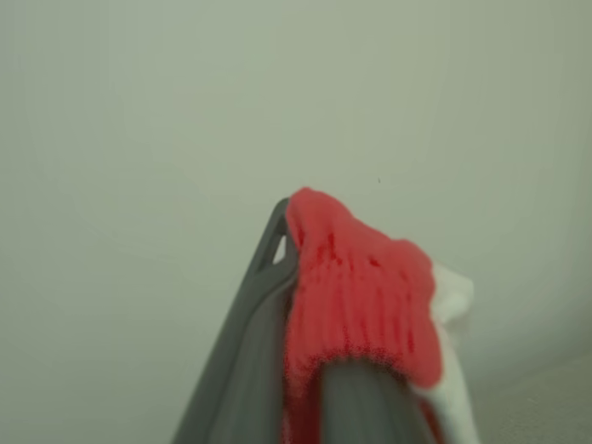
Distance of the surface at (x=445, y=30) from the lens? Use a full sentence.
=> The estimated depth of the surface at (x=445, y=30) from the camera is 0.583 m.
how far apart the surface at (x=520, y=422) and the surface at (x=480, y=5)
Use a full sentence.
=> The surface at (x=480, y=5) lies at a distance from the surface at (x=520, y=422) of about 0.537 m.
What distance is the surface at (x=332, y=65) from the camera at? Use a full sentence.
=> From where the picture was taken, the surface at (x=332, y=65) is about 0.560 m away.
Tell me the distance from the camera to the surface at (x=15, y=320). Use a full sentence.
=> The surface at (x=15, y=320) has a depth from the camera of 0.535 m.
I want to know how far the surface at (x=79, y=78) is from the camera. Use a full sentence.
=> The camera sees the surface at (x=79, y=78) at a depth of 0.471 m.
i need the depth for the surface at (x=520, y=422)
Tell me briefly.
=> The scene depth at the surface at (x=520, y=422) is 0.496 m.
